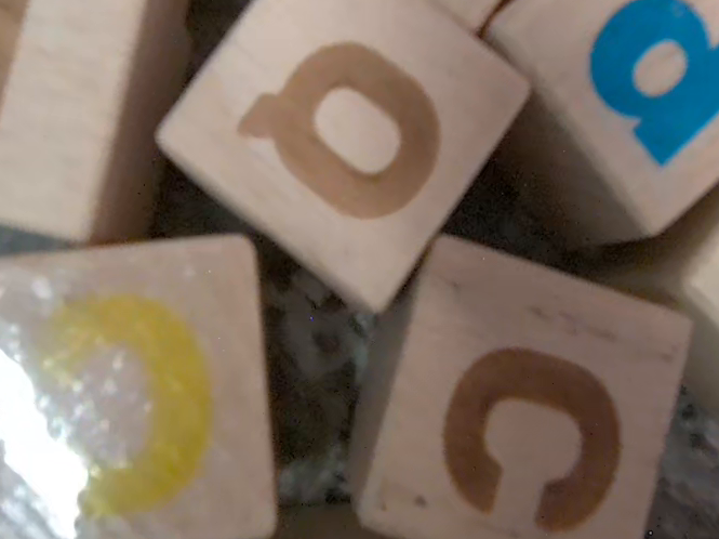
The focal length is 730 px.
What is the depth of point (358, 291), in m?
0.077
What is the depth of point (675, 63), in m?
0.082
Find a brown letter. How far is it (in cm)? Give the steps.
Position in the image: (355, 67)
Opposite edges: (289, 79), (425, 182)
Size in the image = sqrt((425 - 289)^2 + (182 - 79)^2) = 171 px
True size ≈ 1.8 cm
Depth = focal length * true size / size in the image = 730 * 1.8 / 171 = 7.7 cm
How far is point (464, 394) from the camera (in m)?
0.076
